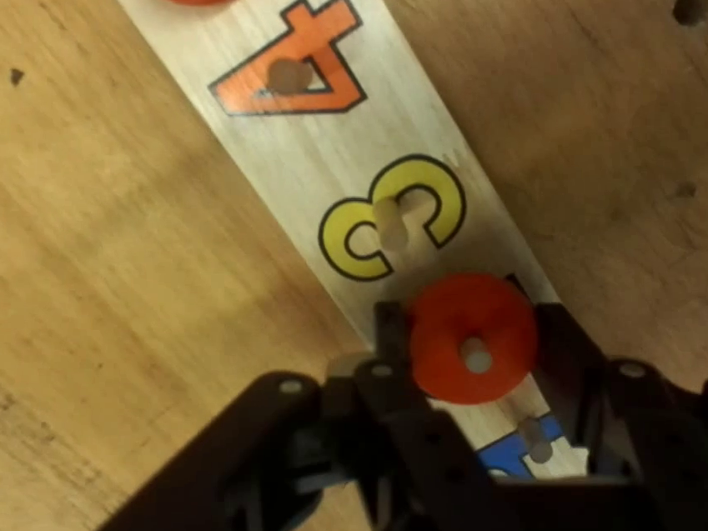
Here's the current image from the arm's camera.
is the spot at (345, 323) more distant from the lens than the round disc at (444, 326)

Yes

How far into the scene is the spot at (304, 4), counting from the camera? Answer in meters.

About 0.156 m

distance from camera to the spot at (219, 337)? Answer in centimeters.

About 18.8 cm

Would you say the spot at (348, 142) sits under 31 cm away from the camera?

Yes

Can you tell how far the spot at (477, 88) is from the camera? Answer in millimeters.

About 165 mm

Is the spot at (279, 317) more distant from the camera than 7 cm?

Yes

